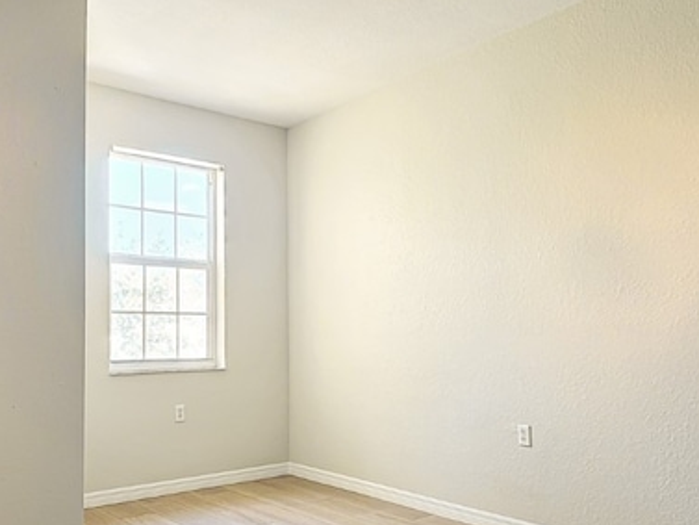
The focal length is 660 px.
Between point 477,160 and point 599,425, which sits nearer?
point 599,425

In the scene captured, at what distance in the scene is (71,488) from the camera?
2644mm

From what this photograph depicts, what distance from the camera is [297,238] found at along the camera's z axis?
498cm

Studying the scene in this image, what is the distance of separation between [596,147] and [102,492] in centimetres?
339

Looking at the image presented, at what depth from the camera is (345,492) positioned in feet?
14.2

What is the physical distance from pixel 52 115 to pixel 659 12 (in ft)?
8.80

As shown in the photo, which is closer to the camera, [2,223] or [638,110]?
[2,223]

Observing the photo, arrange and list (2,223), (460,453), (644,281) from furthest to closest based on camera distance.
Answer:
(460,453) → (644,281) → (2,223)

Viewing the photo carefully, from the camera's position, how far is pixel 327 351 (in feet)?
15.3

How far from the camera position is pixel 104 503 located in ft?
12.6

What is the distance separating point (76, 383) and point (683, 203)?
273 cm

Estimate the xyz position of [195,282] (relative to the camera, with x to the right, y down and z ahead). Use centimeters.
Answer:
(-110, 15, 459)

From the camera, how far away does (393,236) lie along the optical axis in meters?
4.27

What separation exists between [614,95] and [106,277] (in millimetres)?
2999

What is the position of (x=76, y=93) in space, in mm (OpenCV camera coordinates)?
(-1195, -733, 2854)

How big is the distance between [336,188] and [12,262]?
8.33ft

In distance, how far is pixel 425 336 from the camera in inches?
158

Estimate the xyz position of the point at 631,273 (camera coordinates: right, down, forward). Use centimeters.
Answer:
(128, 6, 314)

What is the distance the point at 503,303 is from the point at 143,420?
2360mm

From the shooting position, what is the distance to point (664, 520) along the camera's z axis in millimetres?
2916

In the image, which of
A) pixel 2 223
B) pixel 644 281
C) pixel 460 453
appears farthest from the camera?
pixel 460 453

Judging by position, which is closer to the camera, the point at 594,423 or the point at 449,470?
the point at 594,423

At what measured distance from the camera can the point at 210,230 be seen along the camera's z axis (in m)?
4.71
